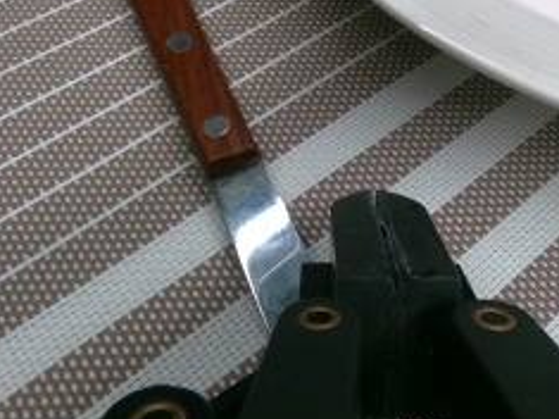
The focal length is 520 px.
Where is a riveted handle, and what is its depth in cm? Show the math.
Location: (181, 51)
Opposite edges: (153, 49), (200, 27)
Apparent span = √((200 − 153)² + (49 − 27)²) = 52 px
Physical span ≈ 1.3 cm
Distance from the camera = focal length × physical span ÷ apparent span = 520 × 1.3 ÷ 52 = 13.0 cm
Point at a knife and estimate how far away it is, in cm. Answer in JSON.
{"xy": [253, 208], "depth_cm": 11.5}
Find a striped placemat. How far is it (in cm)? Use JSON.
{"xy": [36, 286], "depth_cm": 10.8}
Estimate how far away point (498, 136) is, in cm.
12.9
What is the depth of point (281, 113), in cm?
12.9
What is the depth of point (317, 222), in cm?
11.7
